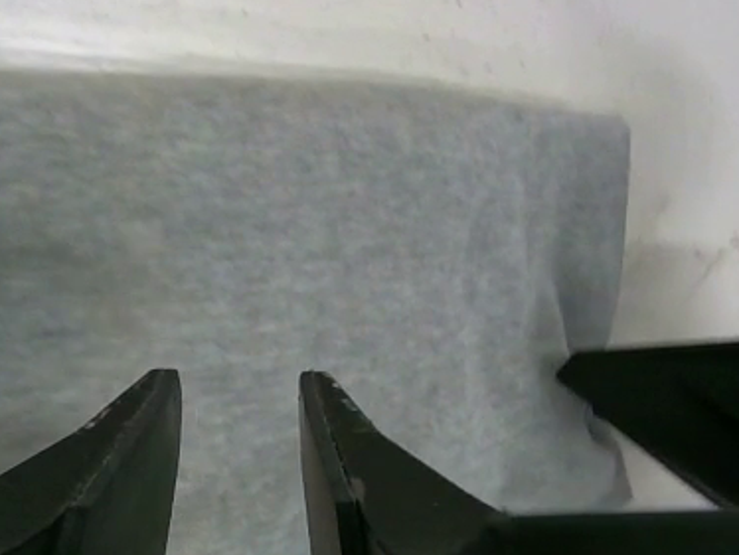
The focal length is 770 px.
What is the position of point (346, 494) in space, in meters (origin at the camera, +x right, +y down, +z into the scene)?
(-0.003, 0.024, 0.085)

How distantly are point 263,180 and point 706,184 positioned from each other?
9.85 inches

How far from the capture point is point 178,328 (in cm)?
20.1

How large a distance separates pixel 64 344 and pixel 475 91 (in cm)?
17.0

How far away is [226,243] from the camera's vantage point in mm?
209

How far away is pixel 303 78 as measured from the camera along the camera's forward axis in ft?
0.755

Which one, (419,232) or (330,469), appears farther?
(419,232)

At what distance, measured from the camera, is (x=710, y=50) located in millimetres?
386

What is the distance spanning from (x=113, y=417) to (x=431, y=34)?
0.638 ft

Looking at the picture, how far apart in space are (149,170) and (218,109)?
2.8cm

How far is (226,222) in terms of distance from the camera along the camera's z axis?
209 mm

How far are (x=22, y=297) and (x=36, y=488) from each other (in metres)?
0.096

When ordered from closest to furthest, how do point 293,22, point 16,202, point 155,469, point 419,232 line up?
point 155,469
point 16,202
point 293,22
point 419,232

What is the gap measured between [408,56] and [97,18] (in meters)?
0.107

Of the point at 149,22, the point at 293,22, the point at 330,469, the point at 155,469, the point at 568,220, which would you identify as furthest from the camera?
the point at 568,220

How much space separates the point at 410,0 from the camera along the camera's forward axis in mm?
260

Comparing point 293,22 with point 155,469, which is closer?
point 155,469

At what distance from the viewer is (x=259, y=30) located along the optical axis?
22.1 cm

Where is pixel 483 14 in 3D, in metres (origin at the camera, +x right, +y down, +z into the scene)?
(0.039, -0.093, 0.283)

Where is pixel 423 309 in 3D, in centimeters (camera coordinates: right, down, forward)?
(1.7, 1.1, 26.0)

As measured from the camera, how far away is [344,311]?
239mm

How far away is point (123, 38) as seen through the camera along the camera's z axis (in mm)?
193

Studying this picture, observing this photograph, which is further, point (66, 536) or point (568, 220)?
point (568, 220)
